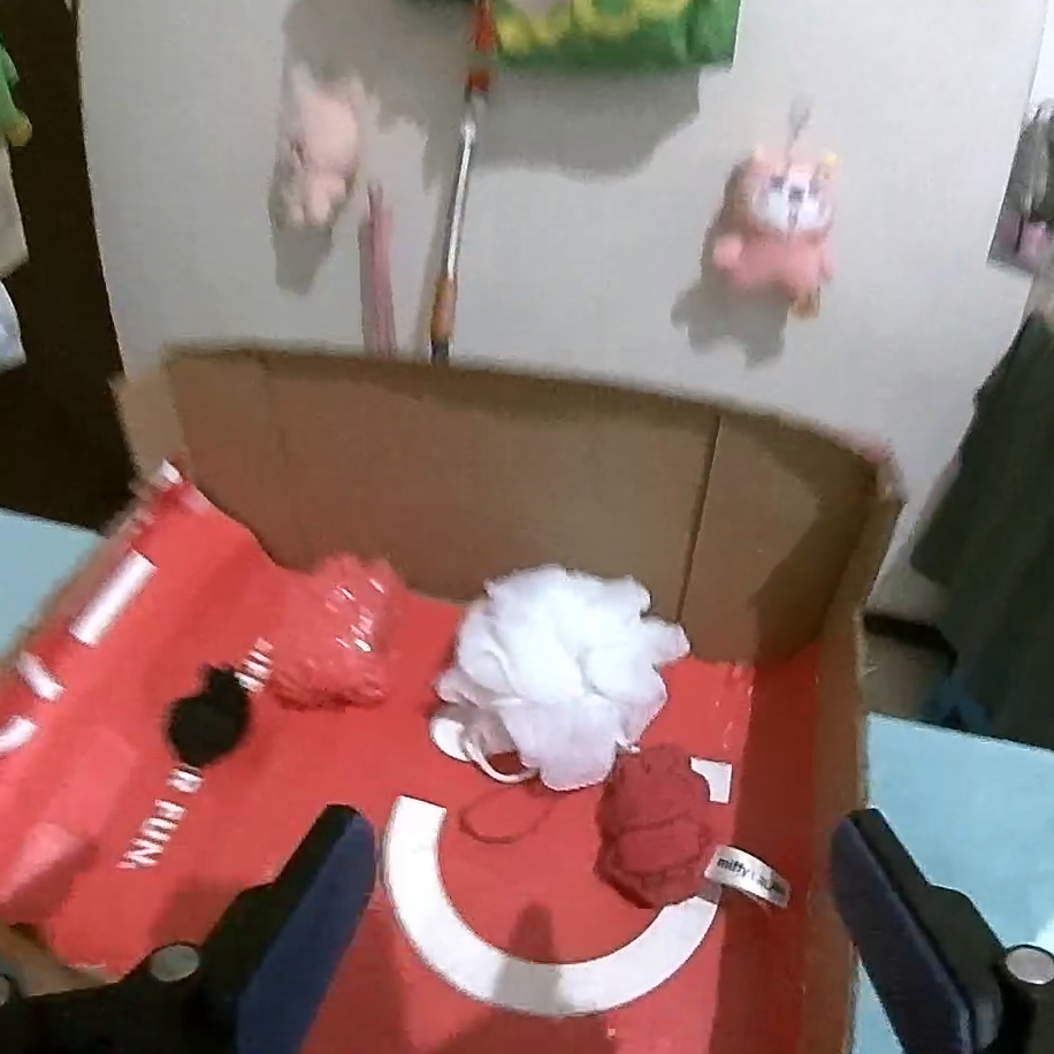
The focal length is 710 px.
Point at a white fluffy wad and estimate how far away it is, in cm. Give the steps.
Location: (555, 678)
Endpoints: (462, 620), (655, 715)
Size in the image = √((655 - 462)² + (715 - 620)²) = 215 px
Actual size ≈ 9.1 cm
Distance from the camera = focal length × actual size / size in the image = 710 × 9.1 / 215 = 30.1 cm
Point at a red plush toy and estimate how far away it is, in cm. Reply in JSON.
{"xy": [657, 802], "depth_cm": 26.6}
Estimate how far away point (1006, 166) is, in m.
0.756
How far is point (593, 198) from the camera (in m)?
0.963
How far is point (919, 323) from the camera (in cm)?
97.9
